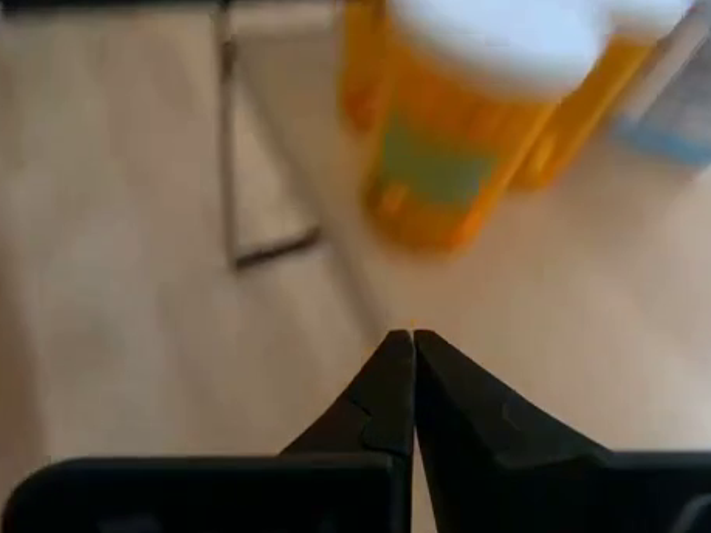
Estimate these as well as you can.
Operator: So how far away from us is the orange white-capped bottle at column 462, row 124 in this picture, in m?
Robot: 0.101 metres
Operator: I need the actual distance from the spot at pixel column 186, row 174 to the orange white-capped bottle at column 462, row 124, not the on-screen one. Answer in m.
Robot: 0.266 metres
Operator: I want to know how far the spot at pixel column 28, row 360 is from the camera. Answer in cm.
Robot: 24.8 centimetres
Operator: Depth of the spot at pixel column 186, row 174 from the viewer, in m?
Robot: 0.330 metres
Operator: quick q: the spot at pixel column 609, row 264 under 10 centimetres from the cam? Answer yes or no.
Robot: no
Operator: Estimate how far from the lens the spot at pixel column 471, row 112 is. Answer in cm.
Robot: 9.8 centimetres
